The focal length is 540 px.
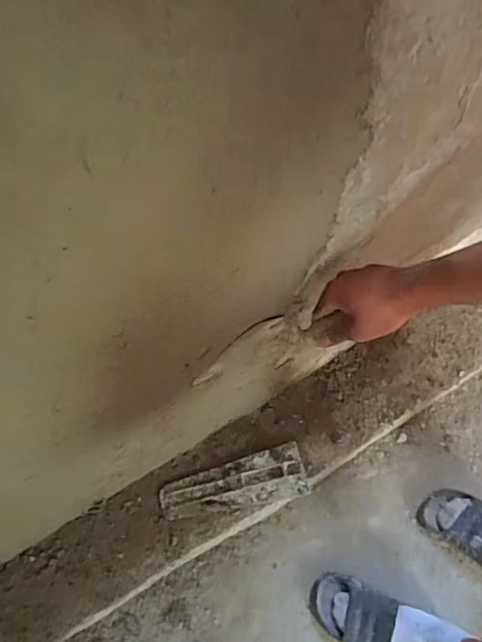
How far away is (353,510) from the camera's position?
1.131 m

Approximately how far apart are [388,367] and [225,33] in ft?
3.091

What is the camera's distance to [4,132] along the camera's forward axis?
9.83 inches

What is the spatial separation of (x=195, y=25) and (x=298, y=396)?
35.99 inches

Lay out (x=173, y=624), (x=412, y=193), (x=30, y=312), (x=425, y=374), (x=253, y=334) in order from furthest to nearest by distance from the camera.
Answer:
(x=425, y=374) > (x=173, y=624) > (x=253, y=334) > (x=412, y=193) > (x=30, y=312)

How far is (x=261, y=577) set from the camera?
1.078 m

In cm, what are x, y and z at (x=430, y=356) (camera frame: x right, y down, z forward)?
(40.0, 7.6, 115.6)

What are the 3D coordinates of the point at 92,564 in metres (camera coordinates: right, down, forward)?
(-0.280, 0.460, 0.983)

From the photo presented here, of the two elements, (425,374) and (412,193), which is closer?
(412,193)

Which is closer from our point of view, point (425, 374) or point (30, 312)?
point (30, 312)

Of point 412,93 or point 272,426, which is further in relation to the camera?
point 272,426

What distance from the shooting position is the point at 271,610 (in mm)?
1058

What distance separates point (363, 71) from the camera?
0.382 m

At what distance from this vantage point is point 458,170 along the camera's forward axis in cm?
67.3

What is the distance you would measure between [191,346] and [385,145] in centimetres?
30.1

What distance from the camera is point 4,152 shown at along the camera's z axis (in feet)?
0.847

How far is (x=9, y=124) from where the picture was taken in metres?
0.248

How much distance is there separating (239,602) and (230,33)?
1052mm

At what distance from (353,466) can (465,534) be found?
247 millimetres

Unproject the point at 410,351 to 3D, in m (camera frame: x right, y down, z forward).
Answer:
(0.358, 0.067, 1.154)

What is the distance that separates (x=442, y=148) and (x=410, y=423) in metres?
0.771

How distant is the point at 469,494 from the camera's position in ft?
3.781

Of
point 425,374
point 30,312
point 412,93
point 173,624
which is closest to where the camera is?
point 30,312
